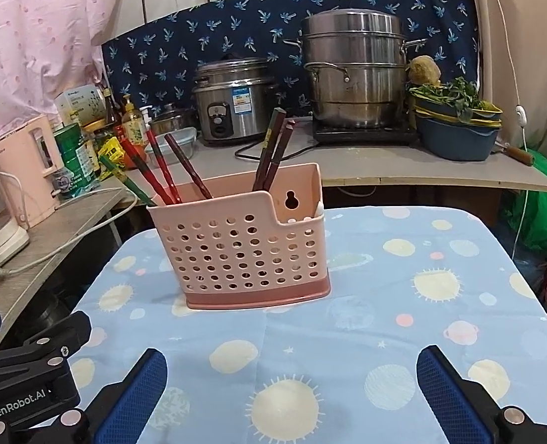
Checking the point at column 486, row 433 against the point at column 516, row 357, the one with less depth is the point at column 486, row 433.
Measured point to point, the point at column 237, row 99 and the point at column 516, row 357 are 33.2 inches apart.
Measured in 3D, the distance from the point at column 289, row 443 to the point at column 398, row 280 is 9.3 inches.
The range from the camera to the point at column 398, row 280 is 14.0 inches.
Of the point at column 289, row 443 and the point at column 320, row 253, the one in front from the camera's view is the point at column 289, row 443.
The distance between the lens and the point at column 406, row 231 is 17.8 inches.
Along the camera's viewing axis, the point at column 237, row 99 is 32.3 inches out.
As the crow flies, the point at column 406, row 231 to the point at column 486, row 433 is 17.0 inches.
